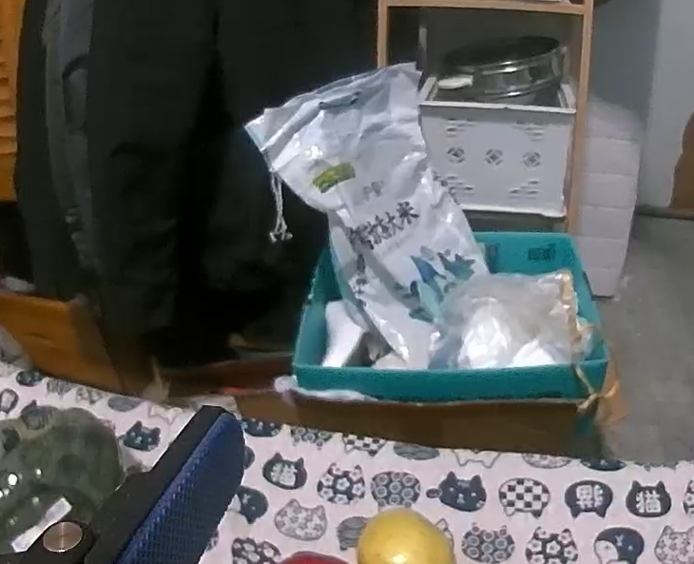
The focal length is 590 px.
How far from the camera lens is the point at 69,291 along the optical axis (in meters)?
0.838

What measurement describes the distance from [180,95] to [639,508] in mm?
641

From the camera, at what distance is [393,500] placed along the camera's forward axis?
45.4 centimetres

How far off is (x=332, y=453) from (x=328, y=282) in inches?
13.16

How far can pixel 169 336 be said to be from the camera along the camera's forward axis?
1042 mm

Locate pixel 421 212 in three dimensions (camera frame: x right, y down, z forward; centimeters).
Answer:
(9.5, -8.9, 74.3)

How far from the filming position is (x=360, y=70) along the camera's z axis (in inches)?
31.59

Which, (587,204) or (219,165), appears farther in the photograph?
(587,204)

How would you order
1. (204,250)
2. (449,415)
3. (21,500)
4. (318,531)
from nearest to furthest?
1. (318,531)
2. (21,500)
3. (449,415)
4. (204,250)

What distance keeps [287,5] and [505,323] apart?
0.473 m

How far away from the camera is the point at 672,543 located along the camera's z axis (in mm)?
378

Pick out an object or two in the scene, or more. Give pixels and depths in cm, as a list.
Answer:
- wooden shelf (486, 4): 72.4 cm
- bowl (24, 483): 50.9 cm
- teal crate (452, 382): 61.1 cm

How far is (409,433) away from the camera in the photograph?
663mm

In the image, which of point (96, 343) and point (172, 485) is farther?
point (96, 343)

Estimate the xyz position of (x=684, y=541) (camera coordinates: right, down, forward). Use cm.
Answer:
(25.5, 21.3, 37.6)

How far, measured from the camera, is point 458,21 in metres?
0.975

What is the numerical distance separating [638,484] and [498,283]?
0.282 meters

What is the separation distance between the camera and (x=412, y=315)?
0.694 meters
